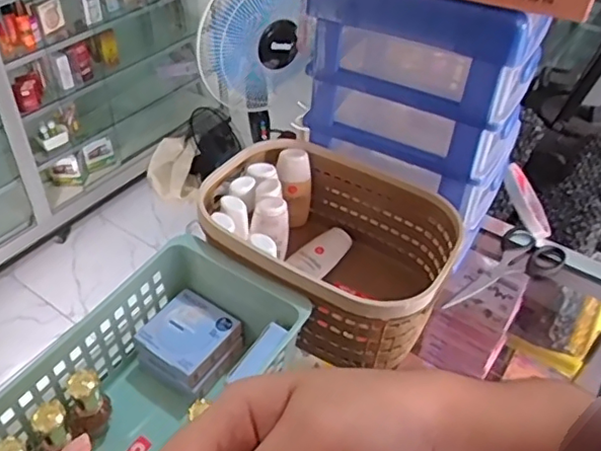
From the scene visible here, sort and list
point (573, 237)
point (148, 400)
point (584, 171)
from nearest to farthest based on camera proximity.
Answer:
1. point (148, 400)
2. point (573, 237)
3. point (584, 171)

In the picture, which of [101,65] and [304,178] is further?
[101,65]

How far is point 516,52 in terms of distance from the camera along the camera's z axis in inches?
16.91

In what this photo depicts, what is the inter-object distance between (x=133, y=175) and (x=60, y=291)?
52.7 cm

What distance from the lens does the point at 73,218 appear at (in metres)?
1.915

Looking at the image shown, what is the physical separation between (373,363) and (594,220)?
0.442 m

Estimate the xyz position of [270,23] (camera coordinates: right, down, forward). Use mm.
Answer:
(-76, -497, 1377)

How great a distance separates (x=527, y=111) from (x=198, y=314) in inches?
26.08

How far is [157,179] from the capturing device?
6.982ft

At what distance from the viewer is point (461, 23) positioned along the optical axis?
43.2cm

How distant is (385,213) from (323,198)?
0.225 feet

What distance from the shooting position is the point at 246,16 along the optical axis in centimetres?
134.9

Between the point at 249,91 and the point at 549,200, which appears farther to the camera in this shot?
the point at 249,91

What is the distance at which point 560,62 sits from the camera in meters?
1.983

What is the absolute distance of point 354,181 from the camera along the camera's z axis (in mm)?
565

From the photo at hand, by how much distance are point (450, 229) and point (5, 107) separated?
1461mm

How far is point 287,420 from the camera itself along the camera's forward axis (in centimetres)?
22.0

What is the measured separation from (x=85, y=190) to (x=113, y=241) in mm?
204

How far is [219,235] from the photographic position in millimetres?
468

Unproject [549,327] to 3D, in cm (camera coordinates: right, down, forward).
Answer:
(30.0, 12.2, 73.3)

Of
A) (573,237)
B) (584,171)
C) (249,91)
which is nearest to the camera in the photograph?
(573,237)

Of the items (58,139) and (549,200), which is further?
(58,139)

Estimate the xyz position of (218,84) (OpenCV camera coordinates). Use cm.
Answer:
(-22.1, -37.8, 150.0)
